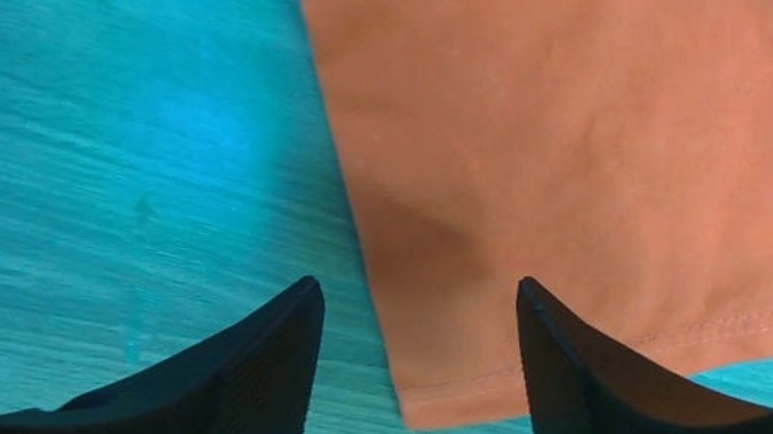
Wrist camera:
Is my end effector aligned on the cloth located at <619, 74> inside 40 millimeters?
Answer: no
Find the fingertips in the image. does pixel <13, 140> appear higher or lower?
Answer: In the image, pixel <13, 140> appears higher than the fingertips.
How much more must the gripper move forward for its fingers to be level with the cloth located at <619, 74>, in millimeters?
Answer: It's 47 millimeters.
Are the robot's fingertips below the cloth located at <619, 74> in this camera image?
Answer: Yes.
